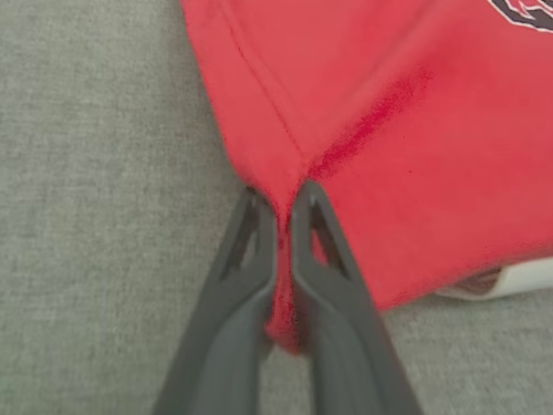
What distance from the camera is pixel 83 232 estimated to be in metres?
0.14

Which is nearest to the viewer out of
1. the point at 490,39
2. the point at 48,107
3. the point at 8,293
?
the point at 8,293

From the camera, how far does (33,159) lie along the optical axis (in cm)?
14.9

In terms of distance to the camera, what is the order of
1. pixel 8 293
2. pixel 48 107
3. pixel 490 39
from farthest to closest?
pixel 490 39 → pixel 48 107 → pixel 8 293

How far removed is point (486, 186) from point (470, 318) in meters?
0.04

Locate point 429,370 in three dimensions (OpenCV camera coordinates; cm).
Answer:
(3.6, 3.8, 13.0)

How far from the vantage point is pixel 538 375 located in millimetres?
133

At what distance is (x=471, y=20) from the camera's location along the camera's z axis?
18.3cm

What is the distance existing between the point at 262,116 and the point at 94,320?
0.208 feet

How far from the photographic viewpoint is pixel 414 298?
0.13 metres

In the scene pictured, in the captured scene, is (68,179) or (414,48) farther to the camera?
(414,48)

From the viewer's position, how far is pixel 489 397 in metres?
0.13

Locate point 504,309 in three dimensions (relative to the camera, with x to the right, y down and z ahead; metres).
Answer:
(0.060, 0.027, 0.143)

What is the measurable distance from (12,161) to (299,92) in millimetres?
81

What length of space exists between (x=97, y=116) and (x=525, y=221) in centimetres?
12.4

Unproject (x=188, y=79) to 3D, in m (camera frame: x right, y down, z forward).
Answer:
(-0.029, -0.042, 0.177)

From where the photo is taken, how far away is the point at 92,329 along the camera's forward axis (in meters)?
0.12

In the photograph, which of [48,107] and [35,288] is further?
[48,107]

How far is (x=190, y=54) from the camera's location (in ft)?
0.61

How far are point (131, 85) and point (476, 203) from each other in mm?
110

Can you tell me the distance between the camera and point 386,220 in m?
0.14

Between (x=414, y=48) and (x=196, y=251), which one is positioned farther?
(x=414, y=48)
